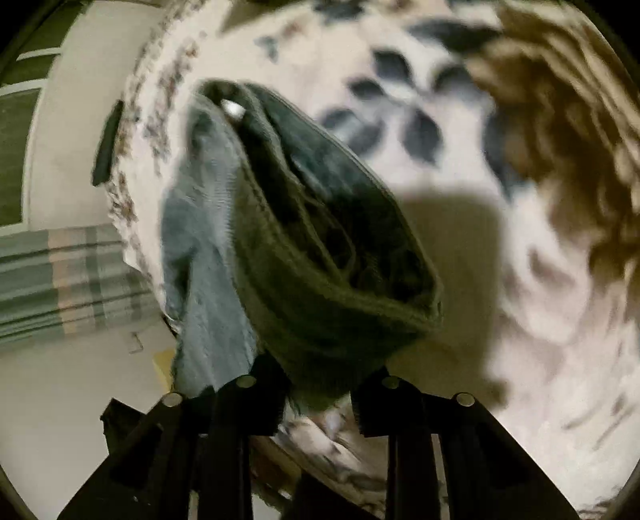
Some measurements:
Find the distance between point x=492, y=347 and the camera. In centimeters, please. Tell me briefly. Point x=492, y=347 appears at a camera distance of 9.7 cm.
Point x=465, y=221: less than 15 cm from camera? Yes
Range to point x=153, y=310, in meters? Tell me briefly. Looking through the camera, point x=153, y=310 is about 1.482 m away.
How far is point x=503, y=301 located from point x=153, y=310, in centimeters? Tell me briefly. A straight line from point x=503, y=301 to point x=153, y=310 would be 189.4 cm long.
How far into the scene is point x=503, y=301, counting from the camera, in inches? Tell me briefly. The z-distance from the camera to point x=503, y=301 is 3.6 in.
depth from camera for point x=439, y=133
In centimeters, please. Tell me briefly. The distance between the lens and point x=439, y=133 is 9.6 cm.
